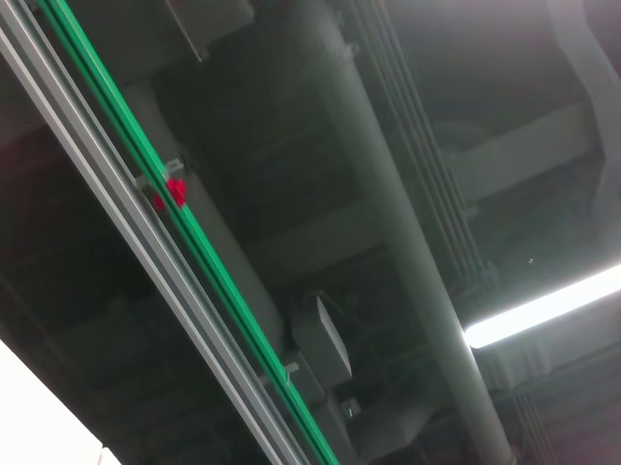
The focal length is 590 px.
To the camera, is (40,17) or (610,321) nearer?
(40,17)

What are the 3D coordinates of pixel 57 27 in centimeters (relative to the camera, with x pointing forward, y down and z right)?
(191.7, -67.1, -79.0)

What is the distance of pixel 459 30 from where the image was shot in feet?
8.066

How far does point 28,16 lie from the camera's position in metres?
1.890

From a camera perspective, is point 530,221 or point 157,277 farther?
point 530,221

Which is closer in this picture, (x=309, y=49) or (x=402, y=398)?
(x=309, y=49)

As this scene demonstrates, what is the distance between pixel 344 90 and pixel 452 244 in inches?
37.18

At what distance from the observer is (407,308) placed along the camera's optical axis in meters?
2.934

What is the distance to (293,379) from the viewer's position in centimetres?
255.3

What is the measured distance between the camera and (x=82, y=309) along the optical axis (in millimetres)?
2790

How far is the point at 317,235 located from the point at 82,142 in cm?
115.0

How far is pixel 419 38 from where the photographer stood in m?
2.462

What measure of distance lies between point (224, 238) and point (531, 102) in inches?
56.93

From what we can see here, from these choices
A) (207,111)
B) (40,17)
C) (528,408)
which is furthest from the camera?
(528,408)

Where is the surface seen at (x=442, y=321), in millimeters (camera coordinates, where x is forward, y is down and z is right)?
(2601, 375, 609)

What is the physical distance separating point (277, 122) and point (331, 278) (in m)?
0.795

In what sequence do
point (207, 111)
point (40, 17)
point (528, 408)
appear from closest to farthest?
point (40, 17) → point (207, 111) → point (528, 408)

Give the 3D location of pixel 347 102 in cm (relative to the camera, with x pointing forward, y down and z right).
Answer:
(228.8, -51.9, 16.9)

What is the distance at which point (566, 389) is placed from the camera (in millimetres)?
3216

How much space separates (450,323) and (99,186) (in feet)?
5.148

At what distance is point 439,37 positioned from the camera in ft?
8.086

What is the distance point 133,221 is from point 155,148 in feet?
0.981

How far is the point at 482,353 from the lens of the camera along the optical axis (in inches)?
115.82
